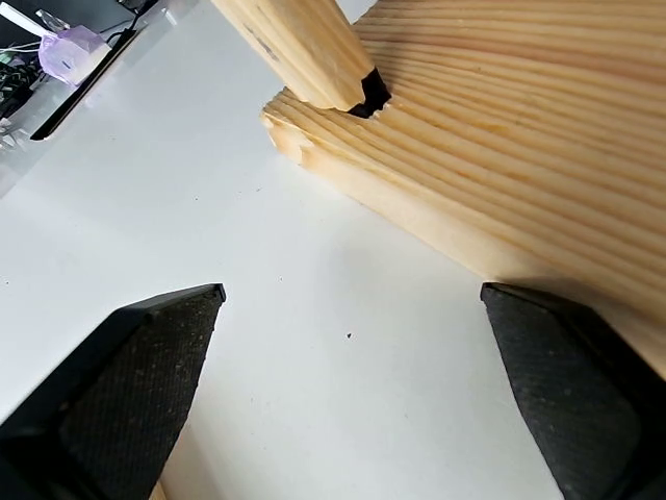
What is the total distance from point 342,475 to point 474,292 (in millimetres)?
68

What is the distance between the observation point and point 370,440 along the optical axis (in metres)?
0.092

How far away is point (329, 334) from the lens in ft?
0.378

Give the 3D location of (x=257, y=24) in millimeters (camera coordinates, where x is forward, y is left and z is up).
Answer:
(102, 28, 80)

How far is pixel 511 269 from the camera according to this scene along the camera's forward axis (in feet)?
0.295

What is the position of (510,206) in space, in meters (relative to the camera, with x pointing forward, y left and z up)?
(0.087, -0.046, 0.017)

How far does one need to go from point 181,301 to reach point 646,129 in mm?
126

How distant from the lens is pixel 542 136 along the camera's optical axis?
0.092m

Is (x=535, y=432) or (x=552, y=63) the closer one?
(x=535, y=432)

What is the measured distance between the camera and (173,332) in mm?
72

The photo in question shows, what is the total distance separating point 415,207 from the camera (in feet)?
0.353

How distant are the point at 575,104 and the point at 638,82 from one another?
17mm

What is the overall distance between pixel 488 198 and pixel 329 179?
0.269 ft

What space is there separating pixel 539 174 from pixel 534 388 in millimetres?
57

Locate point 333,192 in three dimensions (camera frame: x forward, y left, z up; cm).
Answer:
(15.3, 0.4, 3.8)

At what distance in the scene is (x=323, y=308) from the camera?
12.2cm

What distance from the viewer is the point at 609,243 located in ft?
0.240

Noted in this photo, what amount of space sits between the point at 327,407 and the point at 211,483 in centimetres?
4.7

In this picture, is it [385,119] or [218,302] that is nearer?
[218,302]

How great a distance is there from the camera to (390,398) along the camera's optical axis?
9.6 cm

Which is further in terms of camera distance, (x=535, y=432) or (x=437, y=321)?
(x=437, y=321)
